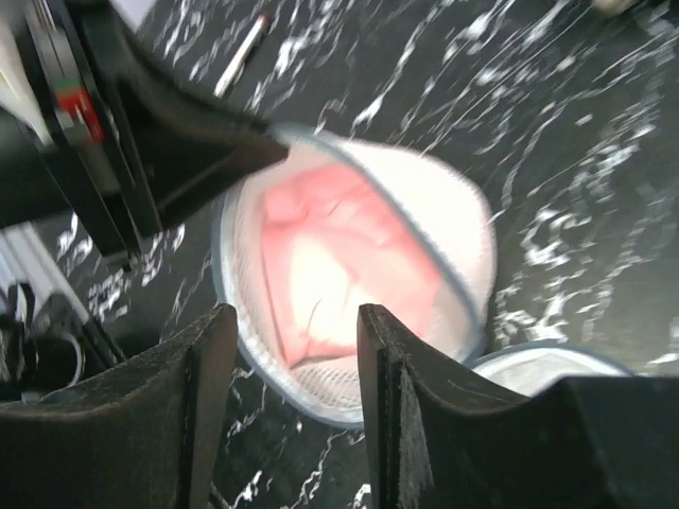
In this image, which is closer: the surface at (361,431) or the surface at (117,74)? Answer: the surface at (117,74)
In this image, which is closer: the surface at (368,347) or the surface at (673,229)? Answer: the surface at (368,347)
In this image, which is closer: the surface at (301,178) or the surface at (348,91)? Answer: the surface at (301,178)
camera to the surface at (329,205) distance pls Answer: 30.6 cm
What's the as-the-crow-flies distance from the surface at (117,74) to the surface at (673,229)? Answer: 32.1 cm
